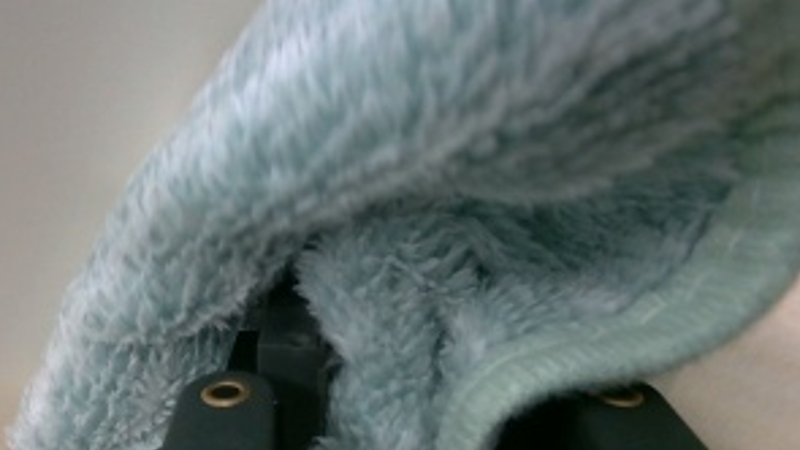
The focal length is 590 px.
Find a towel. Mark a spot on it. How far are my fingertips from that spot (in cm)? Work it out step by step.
Where the fingertips would meet: at (379, 294), depth ~ 11.2 cm
Towel: at (527, 131), depth ~ 6.3 cm
Ahead = object depth - fingertip depth = 6.3 - 11.2 = -4.9 cm
Right of the fingertips ~ 1.2 cm
Down from the fingertips ~ -2.0 cm
Straight-line distance = sqrt(ahead**2 + right**2 + down**2) = sqrt((-4.9)**2 + 1.2**2 + (-2.0)**2) = 5.4 cm
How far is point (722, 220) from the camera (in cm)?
6.6
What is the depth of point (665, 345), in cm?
6.8
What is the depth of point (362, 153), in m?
0.07
